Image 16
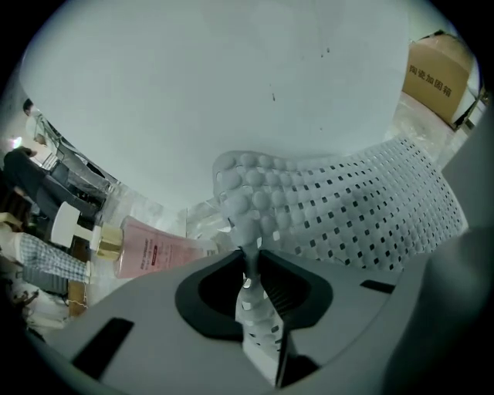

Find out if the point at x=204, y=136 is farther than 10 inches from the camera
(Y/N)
N
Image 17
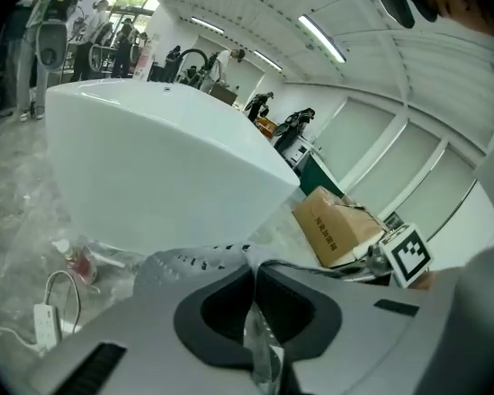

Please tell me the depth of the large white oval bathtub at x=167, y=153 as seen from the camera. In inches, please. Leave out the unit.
9.7
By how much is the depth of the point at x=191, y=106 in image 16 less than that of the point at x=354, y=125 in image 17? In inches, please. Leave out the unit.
94.5
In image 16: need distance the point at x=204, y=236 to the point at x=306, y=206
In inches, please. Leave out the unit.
8.8
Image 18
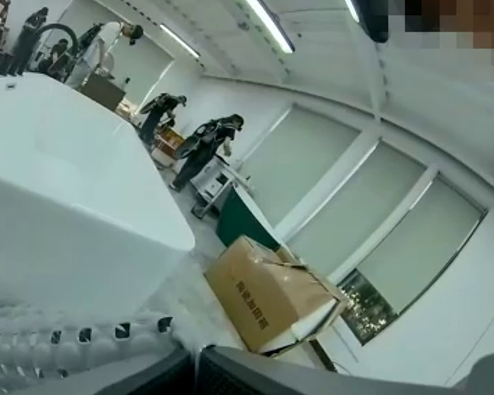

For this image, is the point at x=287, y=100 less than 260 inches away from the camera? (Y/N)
Y
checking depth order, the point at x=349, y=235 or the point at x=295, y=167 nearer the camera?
point at x=349, y=235
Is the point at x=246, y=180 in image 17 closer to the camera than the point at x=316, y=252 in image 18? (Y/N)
Y
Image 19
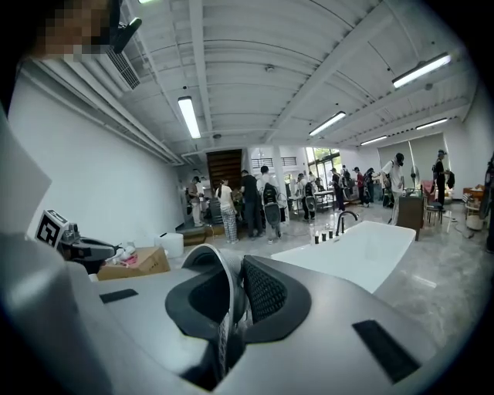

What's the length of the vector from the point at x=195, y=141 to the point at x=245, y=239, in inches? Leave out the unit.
119.3
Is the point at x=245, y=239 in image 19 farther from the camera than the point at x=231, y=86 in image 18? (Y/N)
N
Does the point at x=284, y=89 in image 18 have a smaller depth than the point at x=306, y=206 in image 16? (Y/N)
N
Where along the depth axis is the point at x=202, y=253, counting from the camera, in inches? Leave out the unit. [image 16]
7.0
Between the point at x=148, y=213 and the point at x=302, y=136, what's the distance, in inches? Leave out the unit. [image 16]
22.2
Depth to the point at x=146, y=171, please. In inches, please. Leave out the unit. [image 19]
89.5
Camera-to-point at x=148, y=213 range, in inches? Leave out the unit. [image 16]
14.9
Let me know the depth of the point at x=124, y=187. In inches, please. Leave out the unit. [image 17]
10.9
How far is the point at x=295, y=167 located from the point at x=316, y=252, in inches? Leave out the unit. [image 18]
55.9
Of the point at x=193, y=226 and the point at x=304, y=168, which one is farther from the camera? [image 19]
point at x=304, y=168
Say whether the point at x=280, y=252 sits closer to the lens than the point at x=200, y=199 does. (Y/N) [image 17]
N
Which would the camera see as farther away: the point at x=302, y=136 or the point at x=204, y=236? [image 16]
point at x=204, y=236
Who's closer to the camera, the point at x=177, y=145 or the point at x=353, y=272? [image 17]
point at x=353, y=272
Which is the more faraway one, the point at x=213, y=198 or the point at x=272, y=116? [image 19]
point at x=213, y=198
